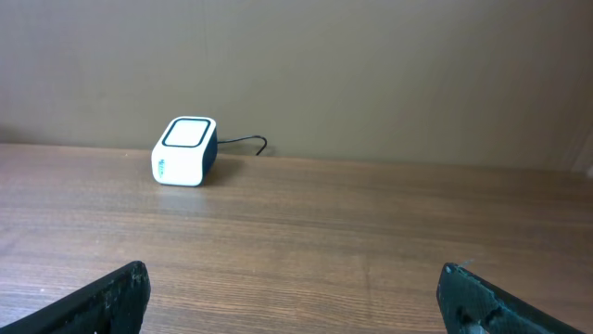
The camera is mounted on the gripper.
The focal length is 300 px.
(1) How far is the point at 197,102 from where the picture was taken? Reply in plain English.
Solution: Approximately 61.1 cm.
(2) How far is the point at 60,250 from where the picture was taken? Reply in plain English.
Solution: Approximately 37.0 cm.
(3) How far is the point at 41,315 from where the picture was taken? Reply in plain English.
Solution: Approximately 6.1 cm.
(4) How far is the point at 397,222 from where the picture was taken? Reply in plain English.
Solution: Approximately 43.8 cm.
(5) How far is the point at 55,173 from where the picture was taken? Reply in plain English.
Solution: Approximately 55.2 cm.
(6) How far is the point at 60,21 from where the picture was taken? Reply in plain English.
Solution: Approximately 56.4 cm.
